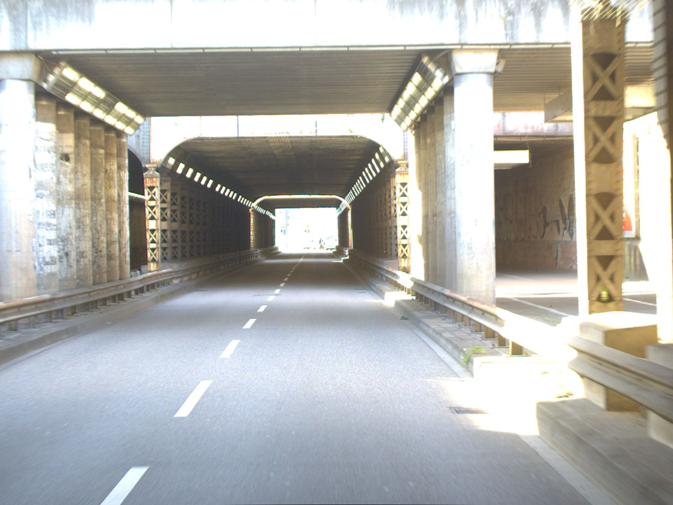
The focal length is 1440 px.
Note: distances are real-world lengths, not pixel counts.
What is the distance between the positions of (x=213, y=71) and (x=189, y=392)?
13.1 meters

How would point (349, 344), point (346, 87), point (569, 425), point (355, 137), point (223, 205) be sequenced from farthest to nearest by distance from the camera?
1. point (223, 205)
2. point (355, 137)
3. point (346, 87)
4. point (349, 344)
5. point (569, 425)

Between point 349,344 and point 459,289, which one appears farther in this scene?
point 459,289

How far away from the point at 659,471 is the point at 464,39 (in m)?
16.0

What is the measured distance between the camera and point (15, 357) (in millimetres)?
19094

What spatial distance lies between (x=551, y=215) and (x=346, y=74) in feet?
102

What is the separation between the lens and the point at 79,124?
28.3 meters

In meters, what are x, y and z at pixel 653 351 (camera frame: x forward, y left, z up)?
(11.18, -2.46, -0.76)

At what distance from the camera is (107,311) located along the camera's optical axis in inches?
1135

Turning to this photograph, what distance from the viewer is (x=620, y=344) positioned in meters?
11.2

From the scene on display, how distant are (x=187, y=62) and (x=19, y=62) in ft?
10.2

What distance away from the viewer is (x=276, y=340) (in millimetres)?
21914

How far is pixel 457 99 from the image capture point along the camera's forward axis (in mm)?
28054

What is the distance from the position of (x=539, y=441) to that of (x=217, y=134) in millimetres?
34179

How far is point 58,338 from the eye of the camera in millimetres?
21924

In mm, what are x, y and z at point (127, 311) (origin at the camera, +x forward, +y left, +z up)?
(29578, 4291, -1205)

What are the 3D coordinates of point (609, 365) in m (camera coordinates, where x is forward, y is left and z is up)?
(10.79, -2.05, -0.84)

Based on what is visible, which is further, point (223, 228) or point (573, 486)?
point (223, 228)

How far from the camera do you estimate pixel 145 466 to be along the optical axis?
9952mm

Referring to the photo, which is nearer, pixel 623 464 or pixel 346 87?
pixel 623 464

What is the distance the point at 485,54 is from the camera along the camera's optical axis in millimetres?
24186

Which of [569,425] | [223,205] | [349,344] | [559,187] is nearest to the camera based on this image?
[569,425]

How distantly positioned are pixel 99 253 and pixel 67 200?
13.3 feet
